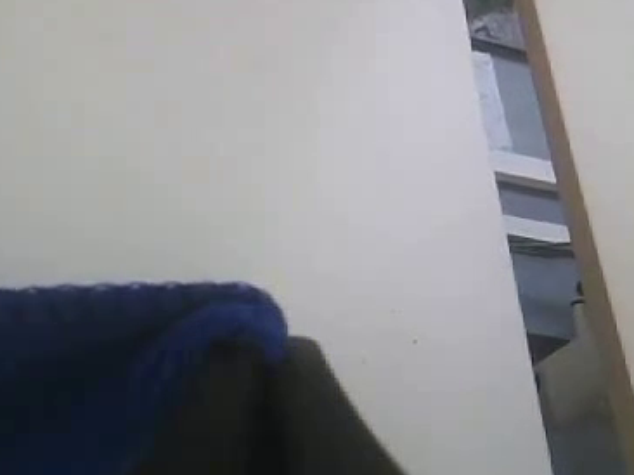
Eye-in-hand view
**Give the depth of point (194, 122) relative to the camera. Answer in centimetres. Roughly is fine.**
Depth: 53 cm.

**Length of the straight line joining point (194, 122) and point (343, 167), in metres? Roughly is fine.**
Looks like 0.10 m.

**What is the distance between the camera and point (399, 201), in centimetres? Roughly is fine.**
The depth is 56 cm.

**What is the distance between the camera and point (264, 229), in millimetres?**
Maybe 507 mm.

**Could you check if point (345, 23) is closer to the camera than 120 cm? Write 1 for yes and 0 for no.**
1

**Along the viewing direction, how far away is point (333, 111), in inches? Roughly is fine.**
Depth: 23 in.

